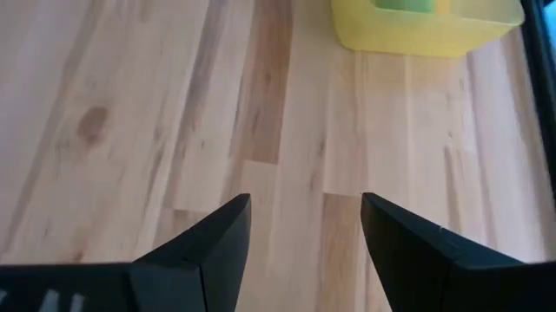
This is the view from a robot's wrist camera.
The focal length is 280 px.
Operator: The yellow basket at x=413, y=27 — depth? A rough figure will do. Reply in plain English.
Robot: Measured from the camera, the yellow basket is 295 millimetres away.
Operator: State the lateral offset of the yellow basket with respect to the gripper tips. A rough figure will do. Reply in plain English.
Robot: The lateral move that lines the hand up with the yellow basket is 131 millimetres to the right.
Operator: The yellow basket: how far above or below the gripper axis, as the wrist camera sees it? A rough figure will do. Reply in plain English.
Robot: In the gripper frame, the yellow basket's up/down displacement from the approach line is 81 millimetres up.
